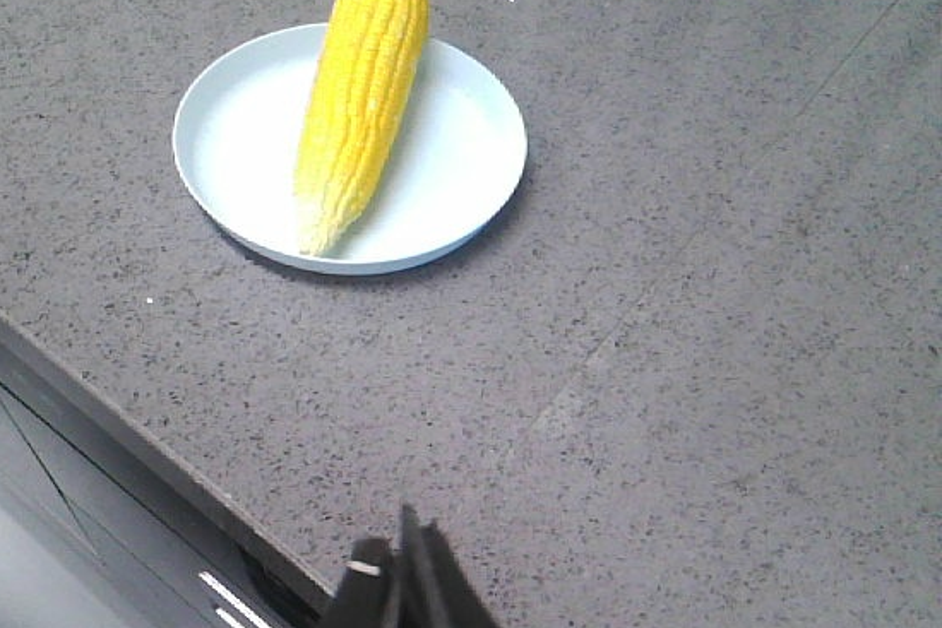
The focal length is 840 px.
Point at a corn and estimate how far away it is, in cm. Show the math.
Position in the image: (377, 33)
Opposite edges: (310, 102), (398, 126)
Apparent size = √((398 - 310)² + (126 - 102)²) = 91 px
True size ≈ 4.5 cm
Distance = focal length · true size / apparent size = 840 · 4.5 / 91 = 41.5 cm
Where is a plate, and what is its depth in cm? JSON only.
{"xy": [453, 173], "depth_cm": 45.0}
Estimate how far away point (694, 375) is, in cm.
39.0
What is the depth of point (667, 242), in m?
0.436
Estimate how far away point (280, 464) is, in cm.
35.5
